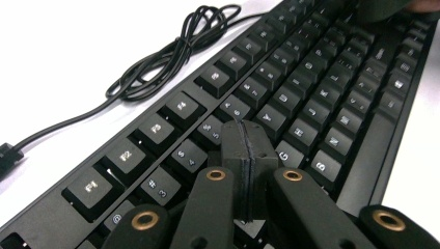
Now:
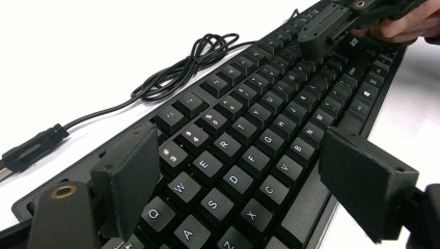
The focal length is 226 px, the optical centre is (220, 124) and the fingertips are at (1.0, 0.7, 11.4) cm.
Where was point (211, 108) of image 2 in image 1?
[209, 113]
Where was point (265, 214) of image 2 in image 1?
out of view
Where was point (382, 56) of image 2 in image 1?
[413, 32]
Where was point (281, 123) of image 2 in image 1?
[299, 132]
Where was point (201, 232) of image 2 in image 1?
out of view
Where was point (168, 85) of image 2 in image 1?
[155, 79]
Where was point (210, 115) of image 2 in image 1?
[208, 126]
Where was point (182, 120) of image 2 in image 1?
[172, 135]
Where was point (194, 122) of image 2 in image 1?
[188, 137]
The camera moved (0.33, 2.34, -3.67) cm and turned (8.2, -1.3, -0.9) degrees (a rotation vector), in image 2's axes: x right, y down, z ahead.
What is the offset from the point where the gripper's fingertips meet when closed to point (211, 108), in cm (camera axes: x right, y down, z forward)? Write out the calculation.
In image 1: (209, 113)
Lens distortion: small
Without the rotation = (209, 113) rotated by (-8.2, 1.3, 0.9) degrees = (214, 145)
Disparity in y = 145 - 108 = 37 px
Pixels from centre = 145 - 124 = 21 px
Depth = (focal length * move down - pixels from centre * move ahead) / disparity = (226 * 2.34 - 21 * (-3.67)) / 37 = (528.84 - (-77.07)) / 37 = 605.91 / 37 = 16.4 cm
Right of the camera = (x - centre x) * depth / focal length = (211 - 220) * 16.4 / 226 = -0.7 cm
Down from the camera = (y - centre y) * depth / focal length = (108 - 124) * 16.4 / 226 = -1.2 cm
From the fingertips = (right, down, depth) - fingertips = (-0.7, -1.2, 16.4) - (1.0, 0.7, 11.4) = (-1.7, -1.9, 5.0) cm
If I closed now, would that point be between the fingertips? no
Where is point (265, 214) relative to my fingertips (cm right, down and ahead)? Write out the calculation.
In image 1: out of view, so can't triangulate
Estimated depth ≈ 11.9 cm
Right of the camera = (x - centre x) * depth / focal length = (265 - 220) * 11.9 / 226 = 2.4 cm
Down from the camera = (y - centre y) * depth / focal length = (214 - 124) * 11.9 / 226 = 4.7 cm
From the fingertips = (right, down, depth) - fingertips = (2.4, 4.7, 11.9) - (1.0, 0.7, 11.4) = (1.4, 4.0, 0.5) cm
If I closed now, would that point be between the fingertips? no
